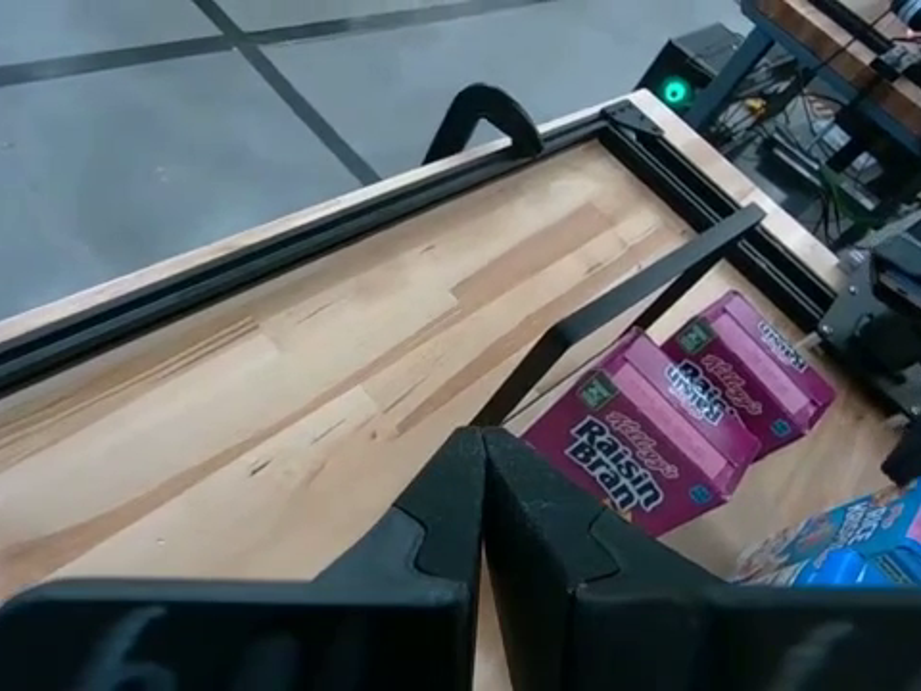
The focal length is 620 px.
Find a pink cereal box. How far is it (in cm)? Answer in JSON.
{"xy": [614, 438], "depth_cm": 26.8}
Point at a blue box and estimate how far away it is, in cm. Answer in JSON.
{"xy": [918, 528], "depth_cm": 25.8}
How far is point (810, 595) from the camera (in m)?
0.035
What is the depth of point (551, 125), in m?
0.675
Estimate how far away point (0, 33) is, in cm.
172.2
